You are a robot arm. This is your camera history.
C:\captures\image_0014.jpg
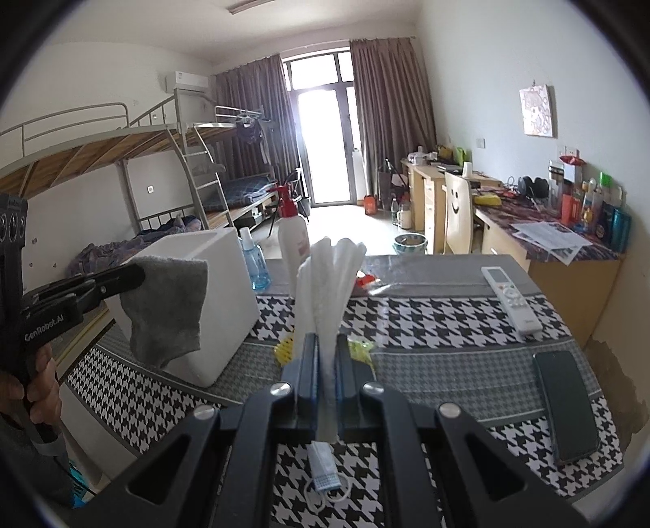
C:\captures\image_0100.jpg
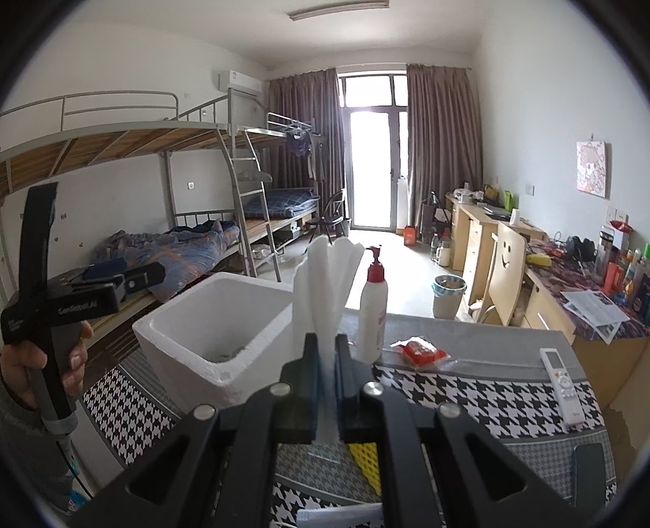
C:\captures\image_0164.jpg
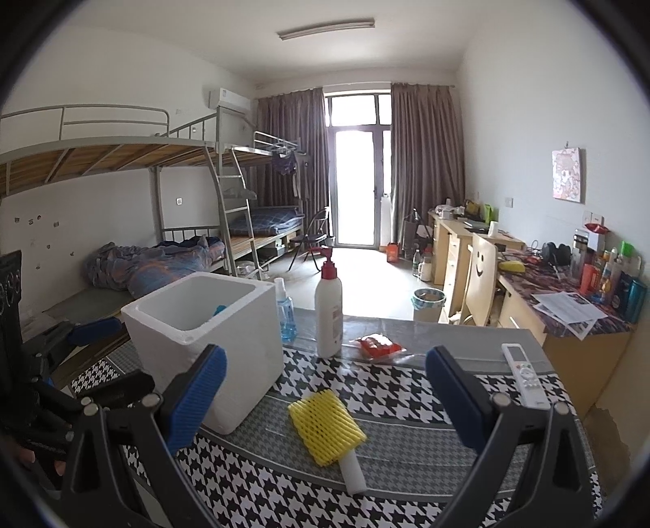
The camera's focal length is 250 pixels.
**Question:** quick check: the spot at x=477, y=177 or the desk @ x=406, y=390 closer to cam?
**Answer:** It looks like the desk @ x=406, y=390 is nearer.

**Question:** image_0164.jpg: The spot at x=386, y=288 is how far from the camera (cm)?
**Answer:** 257.6 centimeters.

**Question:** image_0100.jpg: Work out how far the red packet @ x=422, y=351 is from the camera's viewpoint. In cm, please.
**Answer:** That's 38.0 centimeters.

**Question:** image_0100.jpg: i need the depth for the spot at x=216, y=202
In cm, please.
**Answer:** It's roughly 296.8 centimeters from the lens.

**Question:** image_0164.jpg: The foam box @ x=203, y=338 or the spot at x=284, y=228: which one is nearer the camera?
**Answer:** The foam box @ x=203, y=338 is closer to the camera.

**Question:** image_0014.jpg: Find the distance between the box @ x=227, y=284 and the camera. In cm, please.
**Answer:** Depth: 32.6 centimeters.

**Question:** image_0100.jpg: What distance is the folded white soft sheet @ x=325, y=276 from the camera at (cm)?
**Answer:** About 13.1 centimeters from the camera.

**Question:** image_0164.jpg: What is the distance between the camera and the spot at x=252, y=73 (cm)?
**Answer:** 291.1 centimeters, roughly.

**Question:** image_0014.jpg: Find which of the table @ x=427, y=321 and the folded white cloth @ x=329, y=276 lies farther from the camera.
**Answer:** It's the table.

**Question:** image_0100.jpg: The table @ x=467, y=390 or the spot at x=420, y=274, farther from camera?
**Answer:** It would be the spot at x=420, y=274.

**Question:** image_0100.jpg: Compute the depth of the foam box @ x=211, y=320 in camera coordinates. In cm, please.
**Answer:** About 34.3 centimeters from the camera.

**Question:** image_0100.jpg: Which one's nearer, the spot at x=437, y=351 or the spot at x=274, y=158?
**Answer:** Going with the spot at x=437, y=351.

